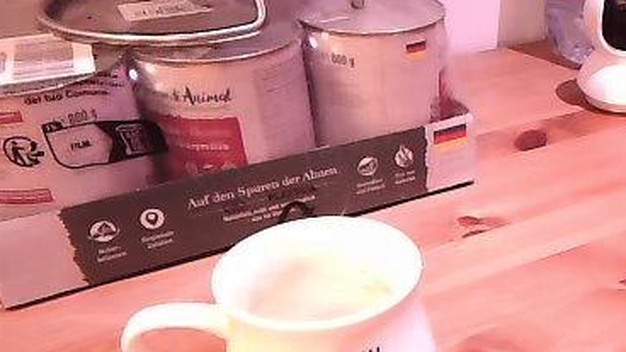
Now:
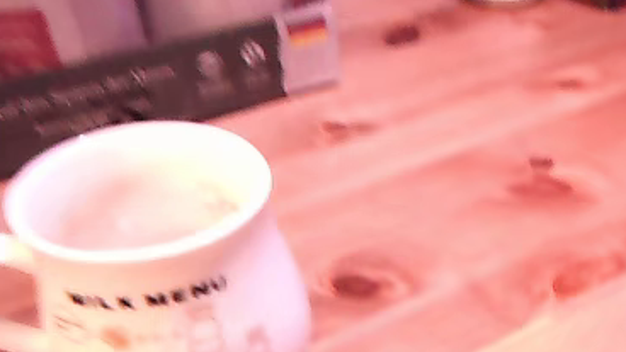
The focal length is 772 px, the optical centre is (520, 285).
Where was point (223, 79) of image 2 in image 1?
[378, 178]
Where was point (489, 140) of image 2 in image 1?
[607, 235]
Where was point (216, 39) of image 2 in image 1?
[375, 145]
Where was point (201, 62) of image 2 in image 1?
[361, 163]
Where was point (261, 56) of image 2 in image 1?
[410, 159]
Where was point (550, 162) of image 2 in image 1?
out of view
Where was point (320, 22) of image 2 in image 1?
[462, 130]
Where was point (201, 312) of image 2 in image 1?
out of view
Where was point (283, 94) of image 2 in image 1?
[426, 192]
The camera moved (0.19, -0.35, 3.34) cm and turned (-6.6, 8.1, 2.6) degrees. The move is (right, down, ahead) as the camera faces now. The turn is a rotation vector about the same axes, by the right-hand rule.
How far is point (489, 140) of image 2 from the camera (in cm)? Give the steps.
Match in image 1: (607, 235)
Lens distortion: small
Corrected for the turn = (607, 235) rotated by (6.6, -8.1, -2.6) degrees = (493, 144)
Shift in x = 493 - 489 = 4 px, too small to triangulate
Depth by eye ≈ 47.9 cm
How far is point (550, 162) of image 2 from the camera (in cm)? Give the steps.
Match in image 1: out of view, so can't triangulate
Depth by eye ≈ 46.5 cm
